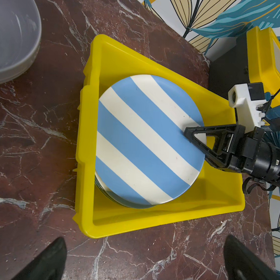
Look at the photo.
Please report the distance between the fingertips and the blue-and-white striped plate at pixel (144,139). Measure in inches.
7.8 in
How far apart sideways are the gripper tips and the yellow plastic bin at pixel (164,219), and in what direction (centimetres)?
right: 3.0 cm
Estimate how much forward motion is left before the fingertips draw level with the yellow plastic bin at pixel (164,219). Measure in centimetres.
11.1 cm
